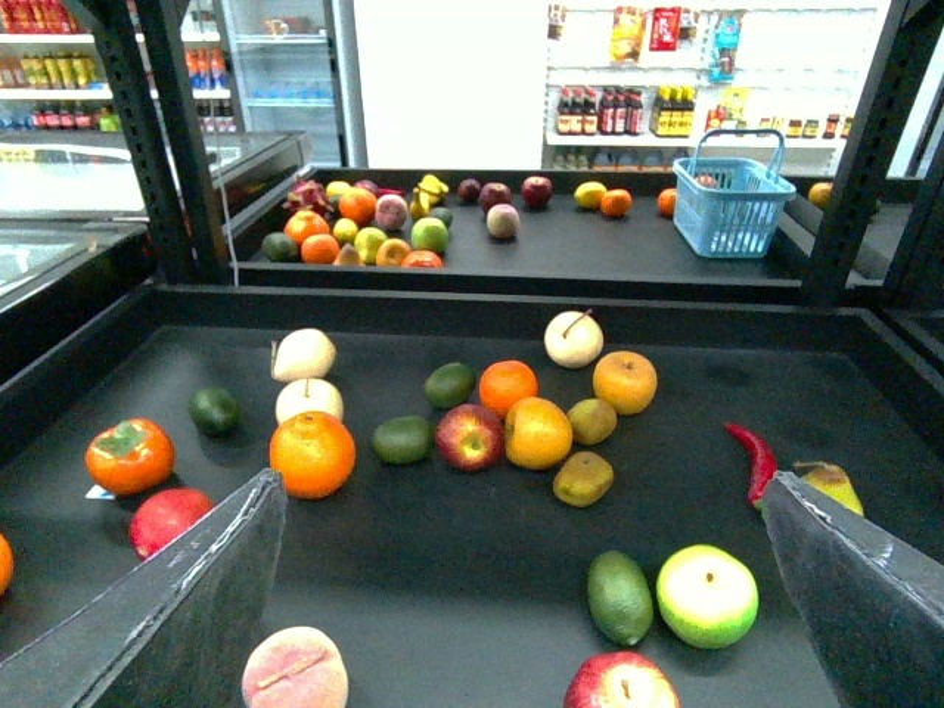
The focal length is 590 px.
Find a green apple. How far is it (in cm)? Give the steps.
Position in the image: (705, 590)
Edge pixels: (672, 630), (740, 562)
Apparent size = sqrt((740 - 672)^2 + (630 - 562)^2) = 96 px
Physical size ≈ 8.7 cm
Distance = focal length * physical size / apparent size = 590 * 8.7 / 96 = 53.5 cm
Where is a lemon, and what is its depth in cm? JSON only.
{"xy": [587, 195], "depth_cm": 182.7}
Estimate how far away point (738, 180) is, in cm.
164.1
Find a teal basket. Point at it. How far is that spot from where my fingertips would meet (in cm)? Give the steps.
Where the fingertips would meet: at (518, 493), depth ≈ 10.0 cm
Teal basket: at (729, 220), depth ≈ 141.6 cm
Ahead = object depth - fingertip depth = 141.6 - 10.0 = 131.6 cm
Right of the fingertips ≈ 61.4 cm
Down from the fingertips ≈ -36.4 cm
Total distance = sqrt(ahead^2 + right^2 + down^2) = sqrt(131.6^2 + 61.4^2 + (-36.4)^2) = 149.7 cm
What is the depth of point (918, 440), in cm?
78.7
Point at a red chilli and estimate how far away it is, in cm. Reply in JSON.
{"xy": [761, 456], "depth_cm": 72.8}
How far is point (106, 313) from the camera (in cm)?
94.3
